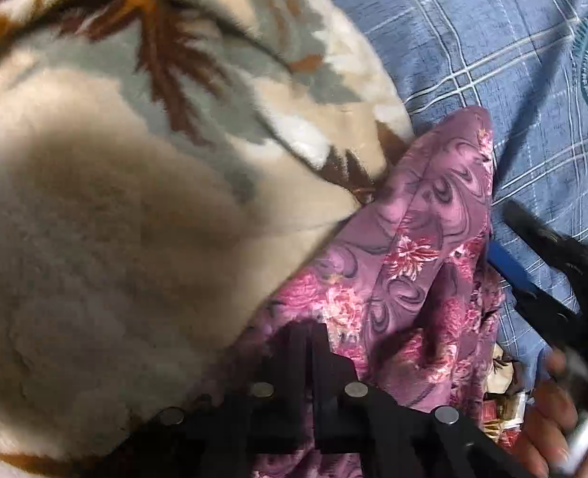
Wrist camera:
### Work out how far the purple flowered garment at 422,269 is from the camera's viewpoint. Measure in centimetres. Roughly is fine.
approx. 14 centimetres

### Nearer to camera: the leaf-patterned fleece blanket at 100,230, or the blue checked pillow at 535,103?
the leaf-patterned fleece blanket

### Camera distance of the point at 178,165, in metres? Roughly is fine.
approx. 0.09 metres

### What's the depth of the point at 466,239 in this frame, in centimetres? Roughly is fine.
approx. 15 centimetres

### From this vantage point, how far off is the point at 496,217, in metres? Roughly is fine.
approx. 0.30 metres

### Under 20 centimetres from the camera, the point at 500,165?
no

